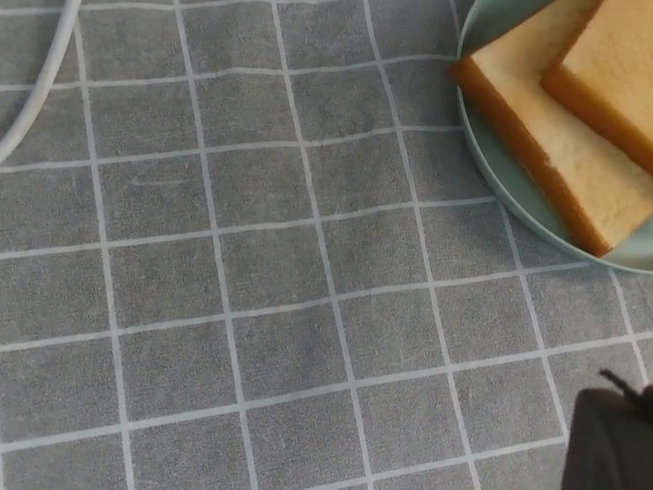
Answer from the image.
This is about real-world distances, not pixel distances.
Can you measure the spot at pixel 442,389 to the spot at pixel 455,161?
Best guess: 112 mm.
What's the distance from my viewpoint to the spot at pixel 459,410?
It's about 369 mm away.
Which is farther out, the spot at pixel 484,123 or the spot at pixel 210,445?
The spot at pixel 484,123, it's more distant.
